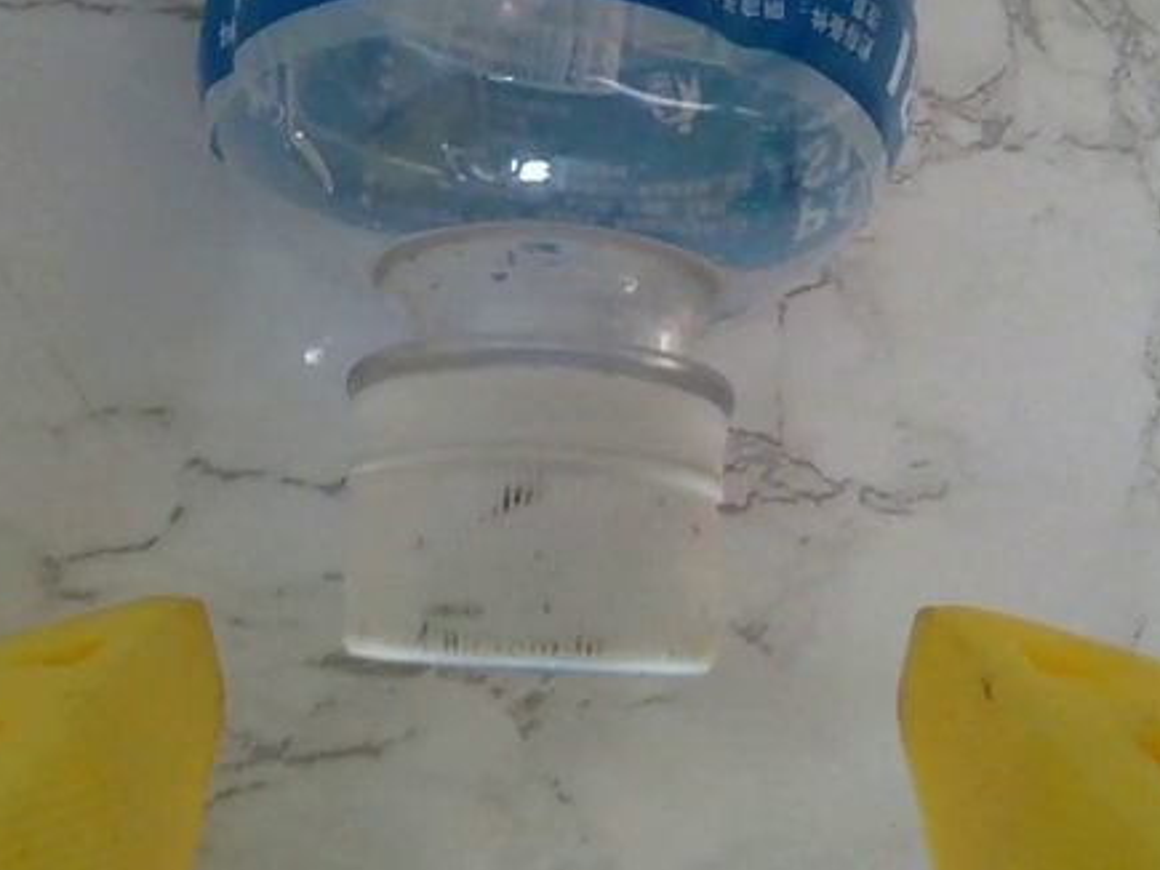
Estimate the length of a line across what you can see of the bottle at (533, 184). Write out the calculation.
True span ≈ 5.2 cm
Edges: (257, 184), (881, 184)
Apparent span = 881 - 257 = 624 px
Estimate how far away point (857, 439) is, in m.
0.154
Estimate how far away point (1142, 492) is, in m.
0.189
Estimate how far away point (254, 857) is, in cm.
9.8
